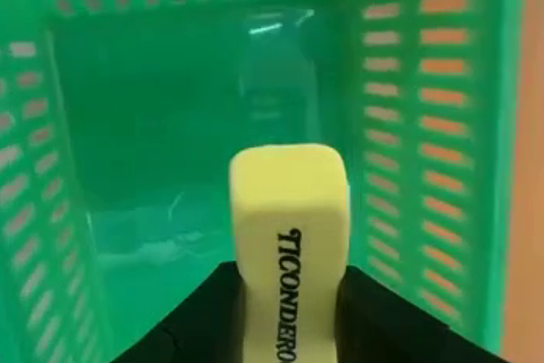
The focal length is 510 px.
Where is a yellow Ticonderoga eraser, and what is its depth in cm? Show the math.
Pixel: (286, 178)
Edges: (243, 276), (344, 272)
Size in pixels = √((344 - 243)² + (276 - 272)²) = 101 px
Physical size ≈ 1.9 cm
Distance = focal length × physical size / size in pixels = 510 × 1.9 / 101 = 9.6 cm
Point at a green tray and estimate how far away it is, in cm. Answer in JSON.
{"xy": [139, 41], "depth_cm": 14.2}
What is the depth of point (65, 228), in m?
0.138
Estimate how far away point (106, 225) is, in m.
0.155
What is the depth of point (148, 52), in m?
0.143
